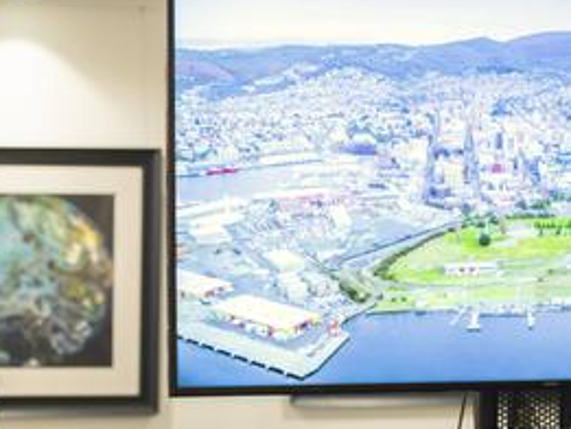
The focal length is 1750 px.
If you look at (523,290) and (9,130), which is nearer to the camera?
(523,290)

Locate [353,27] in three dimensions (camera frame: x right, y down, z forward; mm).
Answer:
(136, -376, 3538)

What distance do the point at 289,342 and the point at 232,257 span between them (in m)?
0.21

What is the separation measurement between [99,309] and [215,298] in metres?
3.92

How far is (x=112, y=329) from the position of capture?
7344mm

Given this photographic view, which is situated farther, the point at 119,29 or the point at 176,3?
the point at 119,29

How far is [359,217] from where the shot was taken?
3517 mm

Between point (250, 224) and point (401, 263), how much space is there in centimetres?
32

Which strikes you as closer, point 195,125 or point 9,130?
point 195,125

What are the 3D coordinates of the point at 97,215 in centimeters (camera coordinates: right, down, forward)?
(-79, 0, 732)

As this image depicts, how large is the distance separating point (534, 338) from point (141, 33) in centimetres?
410

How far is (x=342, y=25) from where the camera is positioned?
354 cm

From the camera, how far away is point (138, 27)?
7.42 meters

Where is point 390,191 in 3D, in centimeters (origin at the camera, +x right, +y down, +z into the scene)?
(21, -5, 352)

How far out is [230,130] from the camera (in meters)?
3.48

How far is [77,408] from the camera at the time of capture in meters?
7.31

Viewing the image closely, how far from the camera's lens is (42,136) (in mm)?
7315

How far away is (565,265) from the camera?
3607mm

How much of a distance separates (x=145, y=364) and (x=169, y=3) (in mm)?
4054

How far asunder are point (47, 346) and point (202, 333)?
391 cm

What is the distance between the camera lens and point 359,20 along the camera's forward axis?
11.6ft
